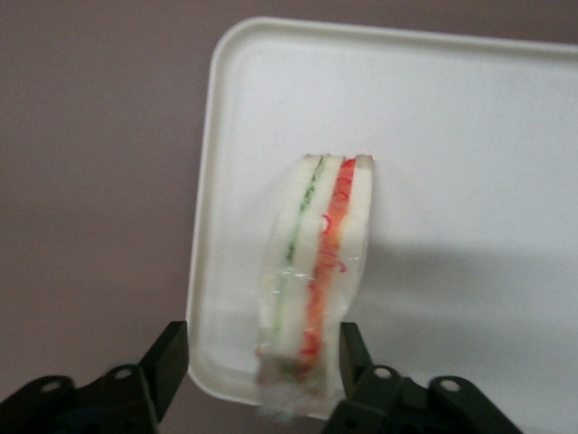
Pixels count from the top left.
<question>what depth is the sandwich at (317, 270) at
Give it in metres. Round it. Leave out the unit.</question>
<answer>0.16</answer>
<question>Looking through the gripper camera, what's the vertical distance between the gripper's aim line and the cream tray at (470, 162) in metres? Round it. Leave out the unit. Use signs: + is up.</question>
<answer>0.08</answer>
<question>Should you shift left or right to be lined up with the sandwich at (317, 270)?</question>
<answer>right</answer>
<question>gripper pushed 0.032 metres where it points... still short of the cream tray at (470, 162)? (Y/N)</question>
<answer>Y.</answer>
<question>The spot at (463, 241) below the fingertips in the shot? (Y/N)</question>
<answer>N.</answer>
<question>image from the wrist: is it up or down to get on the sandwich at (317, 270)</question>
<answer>up</answer>
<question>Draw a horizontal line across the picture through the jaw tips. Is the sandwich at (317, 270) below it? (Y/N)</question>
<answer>N.</answer>
